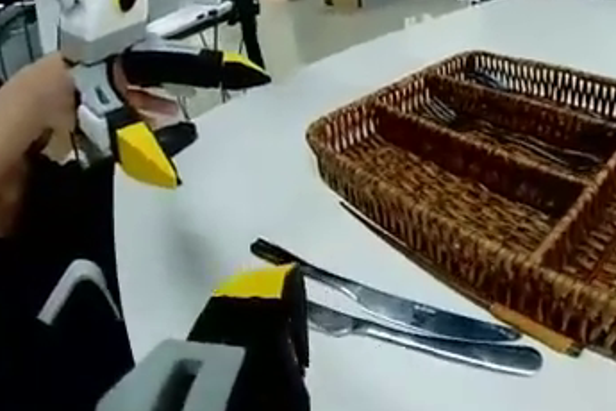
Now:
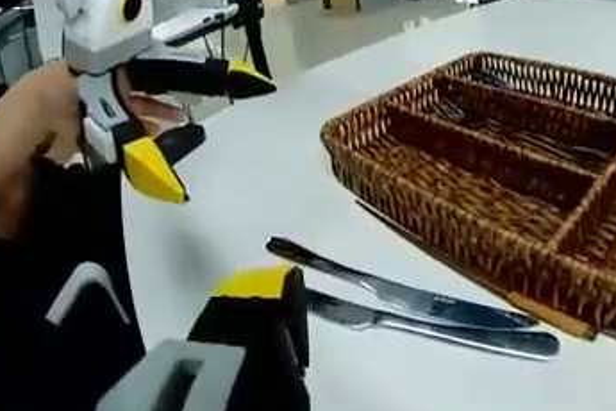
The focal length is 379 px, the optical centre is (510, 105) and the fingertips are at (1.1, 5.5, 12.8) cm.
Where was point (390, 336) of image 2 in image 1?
[371, 344]
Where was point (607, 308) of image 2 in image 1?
[593, 324]
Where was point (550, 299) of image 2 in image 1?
[534, 312]
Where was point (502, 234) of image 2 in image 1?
[484, 244]
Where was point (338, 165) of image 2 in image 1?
[324, 166]
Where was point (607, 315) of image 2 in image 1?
[593, 331]
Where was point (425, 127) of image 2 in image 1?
[413, 129]
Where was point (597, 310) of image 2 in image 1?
[582, 325]
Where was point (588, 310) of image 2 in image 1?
[573, 325]
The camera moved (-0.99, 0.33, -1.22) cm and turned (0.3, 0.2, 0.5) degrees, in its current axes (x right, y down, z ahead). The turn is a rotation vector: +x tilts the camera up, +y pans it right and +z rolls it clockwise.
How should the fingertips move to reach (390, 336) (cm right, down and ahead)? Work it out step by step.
In image 1: (371, 344)
Lens distortion: too large to triangulate
Depth ≈ 19.4 cm
Right of the camera ≈ -7.4 cm
Down from the camera ≈ 14.3 cm
Offset = (right, down, depth) - fingertips = (-7.4, 14.3, 19.4) - (1.1, 5.5, 12.8) = (-8.5, 8.8, 6.6) cm
Would the fingertips close on that exact spot? no
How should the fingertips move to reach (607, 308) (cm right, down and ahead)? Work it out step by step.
In image 1: (593, 324)
Lens distortion: too large to triangulate
Depth ≈ 18.5 cm
Right of the camera ≈ 5.4 cm
Down from the camera ≈ 11.3 cm
Offset = (right, down, depth) - fingertips = (5.4, 11.3, 18.5) - (1.1, 5.5, 12.8) = (4.3, 5.8, 5.7) cm
Would the fingertips close on that exact spot? no
